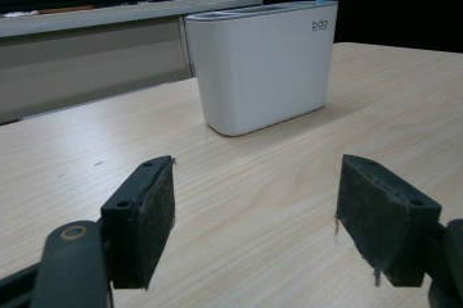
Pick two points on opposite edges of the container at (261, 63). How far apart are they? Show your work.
Physical size ≈ 14.2 cm
Edge pixels: (196, 76), (330, 61)
Size in the image = √((330 - 196)² + (76 - 61)²) = 135 px
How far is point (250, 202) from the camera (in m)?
0.20
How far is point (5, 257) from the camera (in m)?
0.17
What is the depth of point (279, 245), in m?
0.16
